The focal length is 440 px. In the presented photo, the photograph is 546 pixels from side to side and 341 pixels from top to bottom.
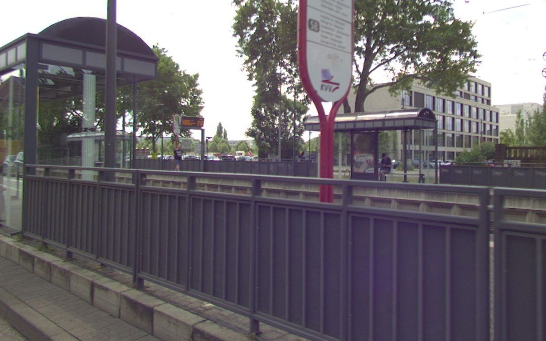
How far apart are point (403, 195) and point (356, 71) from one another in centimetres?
2493

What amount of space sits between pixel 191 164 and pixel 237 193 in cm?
1078

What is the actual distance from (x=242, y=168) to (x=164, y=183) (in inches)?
178

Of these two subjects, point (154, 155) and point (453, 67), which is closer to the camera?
point (453, 67)

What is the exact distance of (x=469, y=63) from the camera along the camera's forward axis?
1230 inches

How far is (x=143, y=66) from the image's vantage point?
6.86 metres

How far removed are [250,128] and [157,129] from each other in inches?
432

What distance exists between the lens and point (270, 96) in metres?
31.8

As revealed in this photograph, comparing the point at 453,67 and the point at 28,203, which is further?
the point at 453,67

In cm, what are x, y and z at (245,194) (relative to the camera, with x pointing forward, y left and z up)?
(1875, 111, -94)

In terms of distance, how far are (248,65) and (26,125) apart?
29490 millimetres

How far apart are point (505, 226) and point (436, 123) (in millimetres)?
7170

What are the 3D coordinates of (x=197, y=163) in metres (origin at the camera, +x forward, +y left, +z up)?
(29.00, 4.88, 0.46)

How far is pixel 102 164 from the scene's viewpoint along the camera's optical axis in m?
4.11

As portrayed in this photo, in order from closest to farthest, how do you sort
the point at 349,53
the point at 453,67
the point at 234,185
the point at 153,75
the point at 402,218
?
the point at 153,75
the point at 402,218
the point at 234,185
the point at 453,67
the point at 349,53

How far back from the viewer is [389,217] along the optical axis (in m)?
12.6

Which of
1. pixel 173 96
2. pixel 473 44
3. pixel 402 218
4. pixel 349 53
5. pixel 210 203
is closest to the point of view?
pixel 210 203

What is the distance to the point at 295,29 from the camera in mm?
2486

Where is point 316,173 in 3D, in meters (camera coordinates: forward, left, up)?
(21.82, -2.19, -0.12)

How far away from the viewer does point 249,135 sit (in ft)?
173

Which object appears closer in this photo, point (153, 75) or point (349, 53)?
point (153, 75)

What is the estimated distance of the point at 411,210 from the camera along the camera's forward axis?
1356 cm

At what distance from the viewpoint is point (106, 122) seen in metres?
4.44
